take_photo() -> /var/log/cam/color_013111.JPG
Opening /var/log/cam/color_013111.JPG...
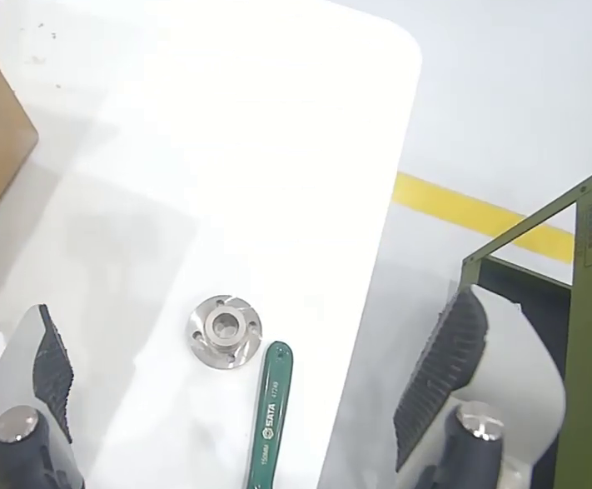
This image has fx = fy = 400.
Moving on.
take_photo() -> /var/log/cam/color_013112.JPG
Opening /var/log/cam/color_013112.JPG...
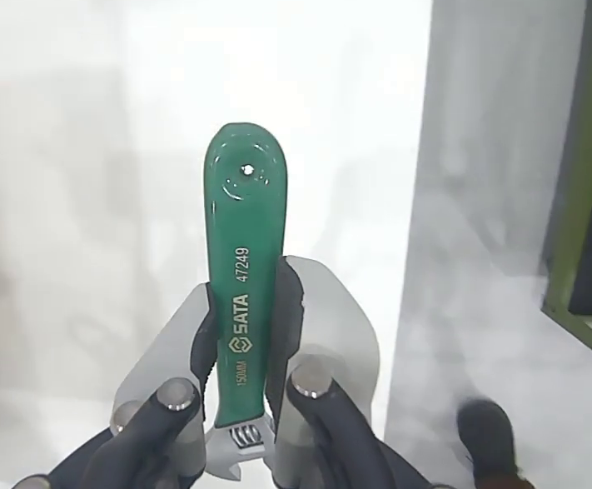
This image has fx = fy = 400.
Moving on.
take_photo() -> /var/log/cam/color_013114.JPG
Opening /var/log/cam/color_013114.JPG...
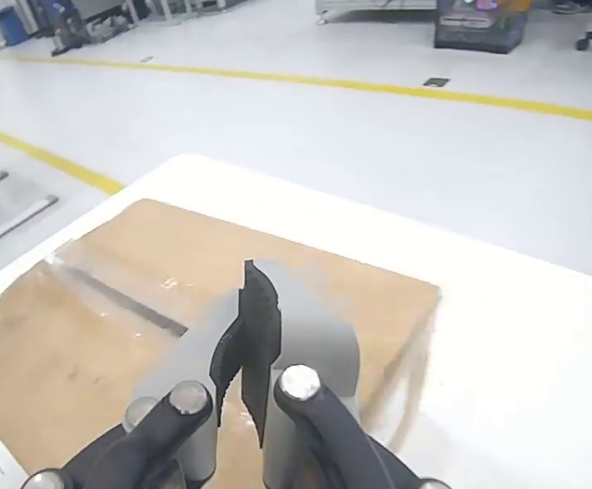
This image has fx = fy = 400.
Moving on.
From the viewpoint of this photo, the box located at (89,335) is twenty-seven centimetres away.
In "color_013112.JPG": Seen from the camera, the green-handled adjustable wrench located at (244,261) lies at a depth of eleven centimetres.
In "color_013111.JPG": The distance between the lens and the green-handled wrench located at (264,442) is twenty-six centimetres.
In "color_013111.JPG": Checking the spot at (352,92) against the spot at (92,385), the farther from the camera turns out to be the spot at (352,92).
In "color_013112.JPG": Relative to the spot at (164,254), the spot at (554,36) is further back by fifty-one centimetres.
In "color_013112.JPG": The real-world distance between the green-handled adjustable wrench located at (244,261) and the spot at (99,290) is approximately nineteen centimetres.
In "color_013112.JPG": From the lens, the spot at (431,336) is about eighty-nine centimetres away.
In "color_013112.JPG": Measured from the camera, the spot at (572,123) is seventy-seven centimetres away.
